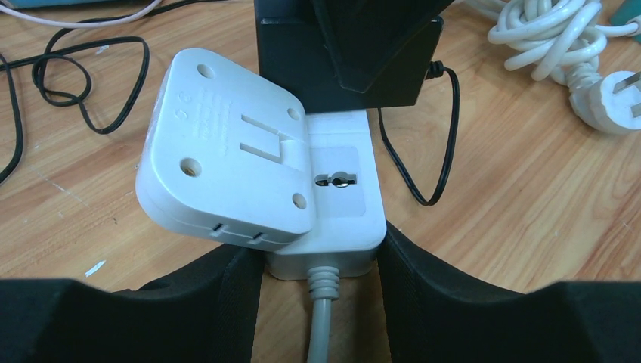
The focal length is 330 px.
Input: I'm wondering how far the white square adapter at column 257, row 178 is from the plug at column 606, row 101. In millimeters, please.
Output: 195 millimeters
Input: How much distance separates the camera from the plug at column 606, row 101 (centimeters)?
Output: 17.6 centimeters
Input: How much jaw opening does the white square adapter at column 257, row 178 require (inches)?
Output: 3.3 inches
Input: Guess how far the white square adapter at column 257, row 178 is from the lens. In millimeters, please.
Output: 101 millimeters
